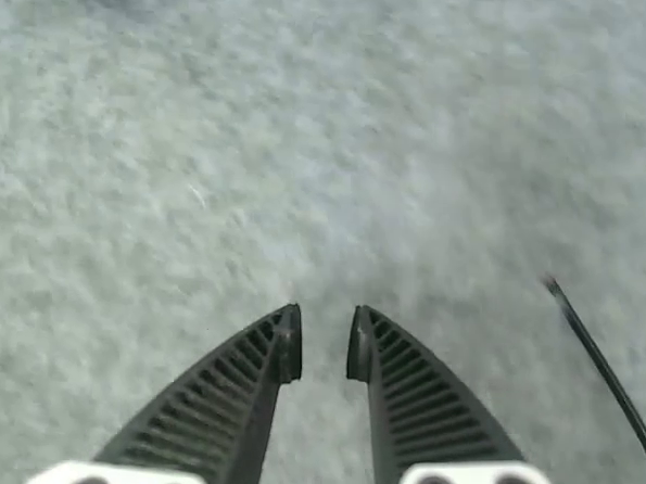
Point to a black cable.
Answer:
(607, 374)

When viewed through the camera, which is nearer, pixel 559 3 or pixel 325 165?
pixel 325 165

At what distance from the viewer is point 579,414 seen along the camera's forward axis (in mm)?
187

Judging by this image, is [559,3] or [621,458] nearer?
[621,458]

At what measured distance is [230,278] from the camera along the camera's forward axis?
184 millimetres

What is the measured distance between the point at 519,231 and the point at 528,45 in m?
0.086

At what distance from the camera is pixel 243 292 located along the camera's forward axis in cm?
18.3

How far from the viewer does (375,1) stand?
0.212 meters

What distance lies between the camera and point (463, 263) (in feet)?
0.634

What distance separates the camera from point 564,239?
0.653 ft

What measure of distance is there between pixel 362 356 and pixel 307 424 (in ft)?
0.247

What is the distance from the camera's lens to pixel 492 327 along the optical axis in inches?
7.46

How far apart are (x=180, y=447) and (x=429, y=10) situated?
20.1 centimetres

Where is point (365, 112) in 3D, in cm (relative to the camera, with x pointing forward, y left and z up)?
(20.2, -1.7, 5.4)

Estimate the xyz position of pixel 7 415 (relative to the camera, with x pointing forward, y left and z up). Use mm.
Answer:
(169, 107, -59)

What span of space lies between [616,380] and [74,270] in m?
0.210

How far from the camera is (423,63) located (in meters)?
0.208

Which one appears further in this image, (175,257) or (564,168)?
(564,168)
